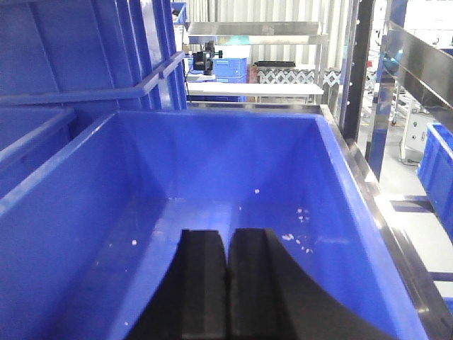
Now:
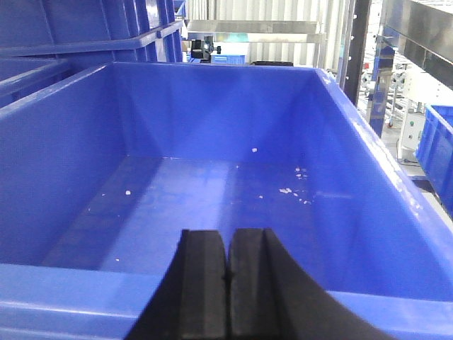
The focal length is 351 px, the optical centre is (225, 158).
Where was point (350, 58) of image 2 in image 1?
[350, 84]
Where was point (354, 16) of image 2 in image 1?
[355, 43]
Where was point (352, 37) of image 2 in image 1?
[353, 64]
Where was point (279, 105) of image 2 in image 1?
[281, 150]
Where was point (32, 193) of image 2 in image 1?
[44, 265]
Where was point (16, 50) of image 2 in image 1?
[22, 98]
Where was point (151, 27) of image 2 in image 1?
[153, 66]
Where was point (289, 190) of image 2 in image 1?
[292, 237]
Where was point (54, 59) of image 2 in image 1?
[60, 109]
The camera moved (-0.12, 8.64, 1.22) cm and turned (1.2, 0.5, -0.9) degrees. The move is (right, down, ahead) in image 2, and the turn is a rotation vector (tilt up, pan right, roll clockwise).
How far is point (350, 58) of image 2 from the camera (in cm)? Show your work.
In image 1: (350, 84)
Lens distortion: small
Without the rotation = (350, 84) rotated by (-1.2, -0.5, 0.9) degrees = (347, 94)
Parallax in y = 94 − 58 = 36 px
Pixels from centre = 94 − 158 = -64 px
Depth = (focal length × move down − pixels from centre × move ahead) / parallax = (351 × 8.64 − (-64) × 1.22) / 36 = (3032.64 − (-78.08)) / 36 = 3110.72 / 36 = 86.4 cm
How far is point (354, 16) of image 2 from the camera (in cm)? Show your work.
In image 1: (355, 43)
Lens distortion: small
Without the rotation = (355, 43) rotated by (-1.2, -0.5, 0.9) degrees = (352, 53)
Parallax in y = 53 − 16 = 37 px
Pixels from centre = 53 − 158 = -105 px
Depth = (focal length × move down − pixels from centre × move ahead) / parallax = (351 × 8.64 − (-105) × 1.22) / 37 = (3032.64 − (-128.1)) / 37 = 3160.74 / 37 = 85.4 cm
